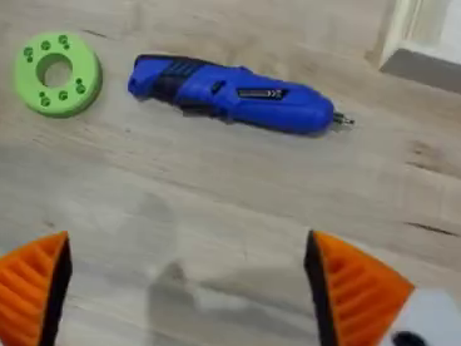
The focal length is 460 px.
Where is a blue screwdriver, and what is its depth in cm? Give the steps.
Position in the image: (213, 89)
Edges: (237, 121), (247, 69)
Apparent size = √((247 - 237)² + (121 - 69)²) = 53 px
Real size ≈ 5.0 cm
Distance = focal length × real size / apparent size = 460 × 5.0 / 53 = 43.4 cm
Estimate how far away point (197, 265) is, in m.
0.465
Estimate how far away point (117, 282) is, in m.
0.465
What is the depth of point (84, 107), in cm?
48.4
